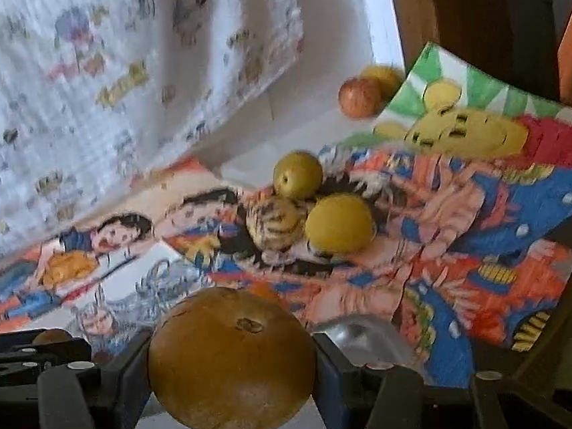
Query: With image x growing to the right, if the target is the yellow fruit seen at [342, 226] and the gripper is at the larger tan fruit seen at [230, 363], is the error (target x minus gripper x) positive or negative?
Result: positive
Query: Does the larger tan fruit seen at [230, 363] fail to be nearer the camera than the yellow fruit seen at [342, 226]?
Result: no
